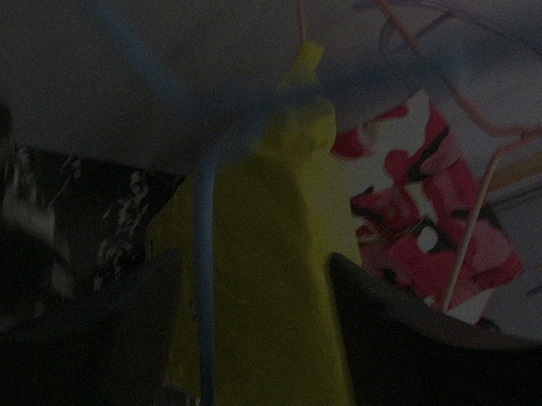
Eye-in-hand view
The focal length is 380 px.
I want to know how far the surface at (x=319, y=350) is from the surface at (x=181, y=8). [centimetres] Roughly 32.0 centimetres in a straight line.
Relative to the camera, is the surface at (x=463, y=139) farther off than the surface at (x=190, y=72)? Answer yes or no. Yes
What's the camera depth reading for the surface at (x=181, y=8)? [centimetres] Approximately 34.3 centimetres.
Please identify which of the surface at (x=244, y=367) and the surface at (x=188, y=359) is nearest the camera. The surface at (x=244, y=367).
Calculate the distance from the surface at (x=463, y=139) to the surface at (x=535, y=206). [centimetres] Looks like 44.1 centimetres.
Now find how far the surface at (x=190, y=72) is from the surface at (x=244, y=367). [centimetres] roughly 31.7 centimetres
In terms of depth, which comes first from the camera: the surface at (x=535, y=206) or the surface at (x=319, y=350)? Going with the surface at (x=319, y=350).
